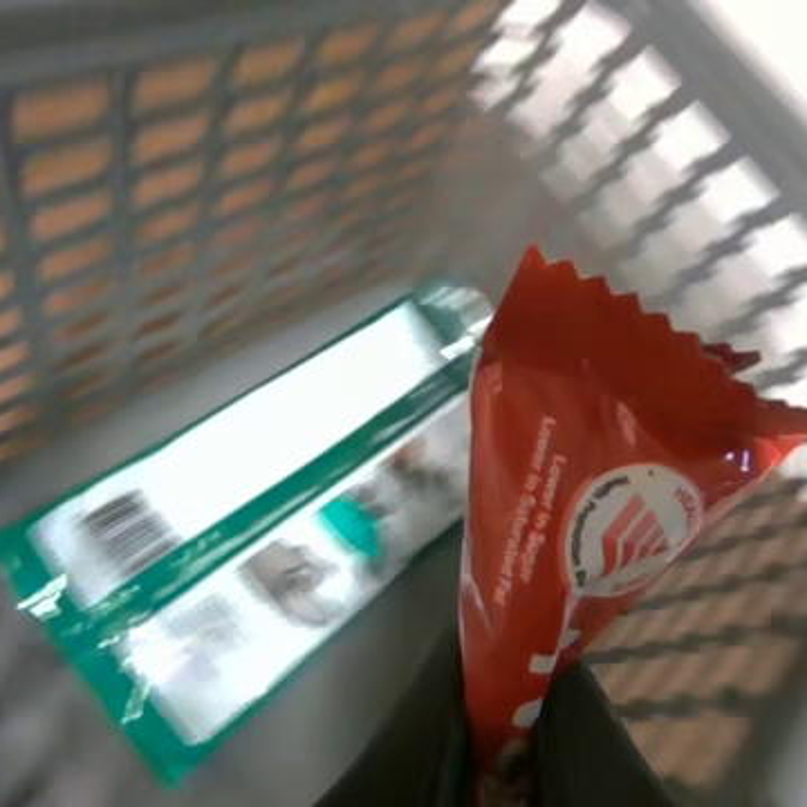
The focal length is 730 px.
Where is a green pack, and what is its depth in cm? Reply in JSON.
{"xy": [193, 570], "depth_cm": 36.4}
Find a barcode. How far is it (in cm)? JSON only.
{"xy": [133, 536], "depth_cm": 35.8}
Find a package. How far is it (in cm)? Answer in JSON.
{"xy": [626, 440], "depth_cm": 7.2}
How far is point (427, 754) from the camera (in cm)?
6.2
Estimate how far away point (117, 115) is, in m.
0.227
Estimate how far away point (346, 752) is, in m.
0.362
